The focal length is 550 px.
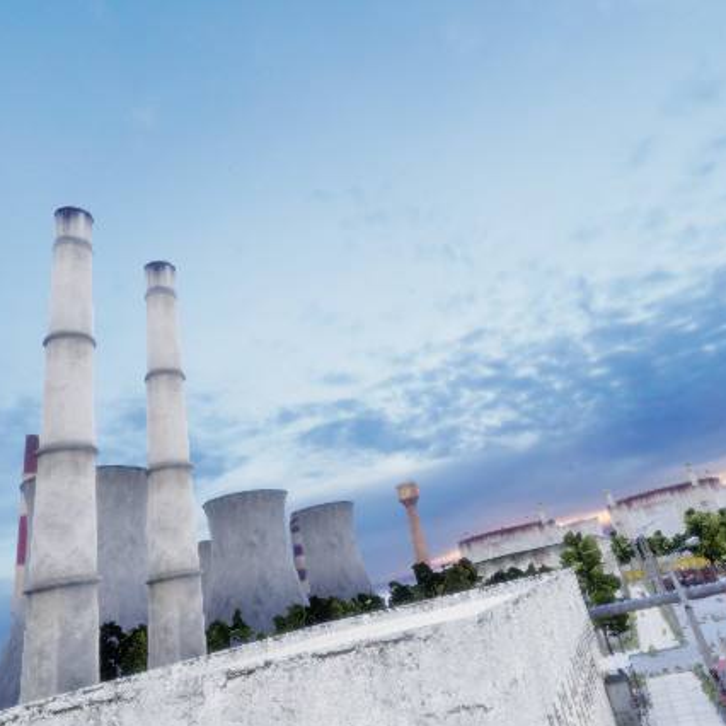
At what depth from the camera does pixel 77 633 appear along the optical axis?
24.0 meters

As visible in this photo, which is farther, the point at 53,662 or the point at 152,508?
the point at 152,508

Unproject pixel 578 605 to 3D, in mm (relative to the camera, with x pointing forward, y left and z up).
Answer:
(29535, -11894, -13338)

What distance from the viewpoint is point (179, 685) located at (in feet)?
44.8

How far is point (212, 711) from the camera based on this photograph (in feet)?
43.0

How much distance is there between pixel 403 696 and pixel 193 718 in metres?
5.36

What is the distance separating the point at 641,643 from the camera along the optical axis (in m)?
49.6

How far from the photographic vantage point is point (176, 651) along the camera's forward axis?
95.0 feet

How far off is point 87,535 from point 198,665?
8.89 m

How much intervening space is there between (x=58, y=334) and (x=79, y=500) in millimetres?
8800

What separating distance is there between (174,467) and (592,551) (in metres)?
28.6

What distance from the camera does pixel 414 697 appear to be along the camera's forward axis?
11.3 metres

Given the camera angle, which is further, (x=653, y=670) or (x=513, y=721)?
(x=653, y=670)

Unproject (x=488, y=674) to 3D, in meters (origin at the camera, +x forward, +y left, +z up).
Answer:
(10.87, -2.53, -6.21)

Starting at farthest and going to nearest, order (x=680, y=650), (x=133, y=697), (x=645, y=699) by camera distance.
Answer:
(x=680, y=650), (x=645, y=699), (x=133, y=697)

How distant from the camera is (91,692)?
2299 centimetres

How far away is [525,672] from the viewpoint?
13.6m

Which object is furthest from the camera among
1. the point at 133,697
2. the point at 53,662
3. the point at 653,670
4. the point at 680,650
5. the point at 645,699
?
the point at 680,650

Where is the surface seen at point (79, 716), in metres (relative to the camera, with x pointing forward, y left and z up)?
(14.60, 7.23, -9.09)

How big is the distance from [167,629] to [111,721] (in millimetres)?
16408

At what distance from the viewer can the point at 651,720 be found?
93.2 ft

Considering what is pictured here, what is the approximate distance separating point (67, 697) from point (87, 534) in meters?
6.58

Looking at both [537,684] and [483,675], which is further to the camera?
[537,684]
